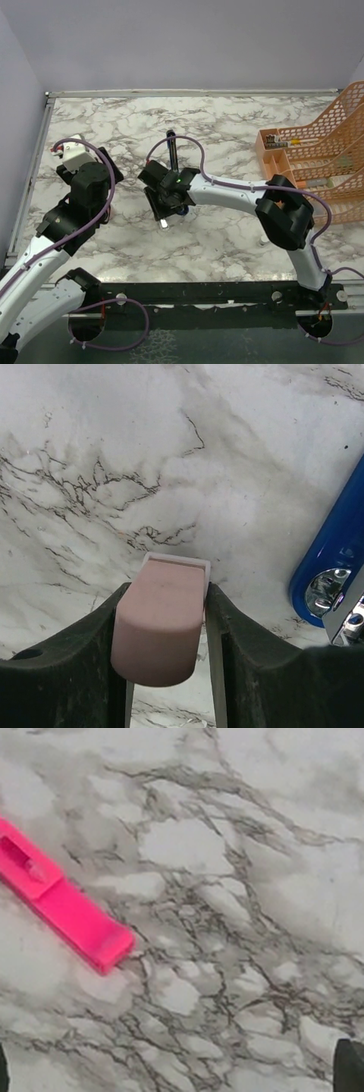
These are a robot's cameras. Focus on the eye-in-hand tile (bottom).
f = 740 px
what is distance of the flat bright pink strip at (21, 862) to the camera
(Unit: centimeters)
41.6 centimeters

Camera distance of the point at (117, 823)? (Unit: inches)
18.0 inches

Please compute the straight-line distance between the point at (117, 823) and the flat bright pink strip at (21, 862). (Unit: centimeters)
6.9 centimeters

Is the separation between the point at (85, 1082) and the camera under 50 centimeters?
Yes

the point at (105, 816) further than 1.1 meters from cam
No

